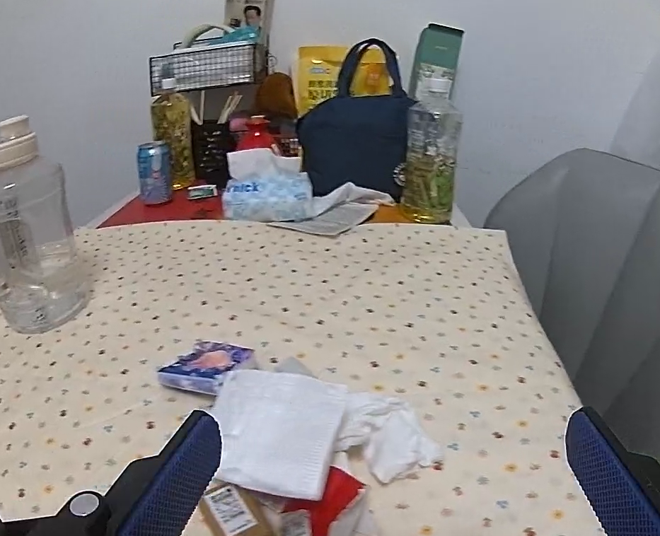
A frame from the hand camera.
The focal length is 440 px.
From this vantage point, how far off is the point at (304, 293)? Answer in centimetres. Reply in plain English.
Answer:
I'd estimate 48.9 centimeters.
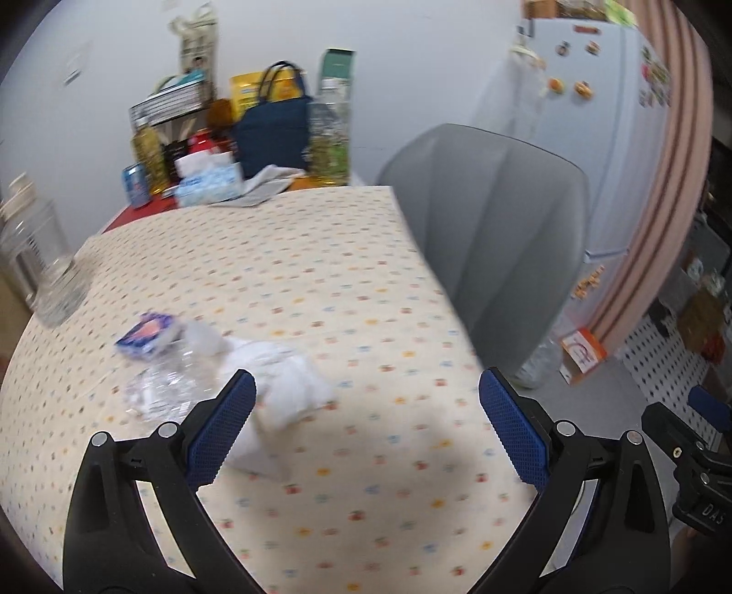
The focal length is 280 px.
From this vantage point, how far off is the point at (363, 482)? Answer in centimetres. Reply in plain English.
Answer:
I'd estimate 15.9 centimeters.
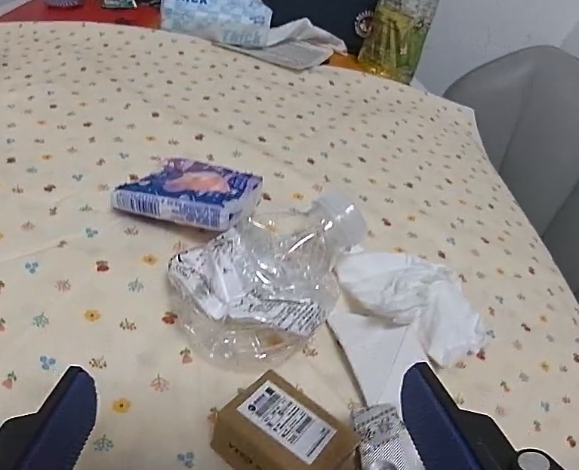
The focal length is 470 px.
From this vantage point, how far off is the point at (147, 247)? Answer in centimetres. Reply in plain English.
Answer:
I'd estimate 24.8 centimeters.
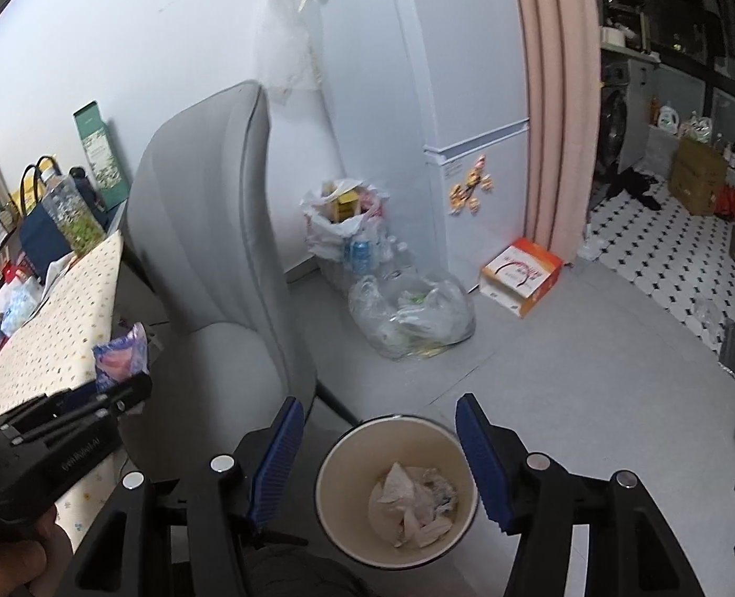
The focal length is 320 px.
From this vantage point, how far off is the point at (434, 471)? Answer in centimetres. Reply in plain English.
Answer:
I'd estimate 59.5 centimeters.
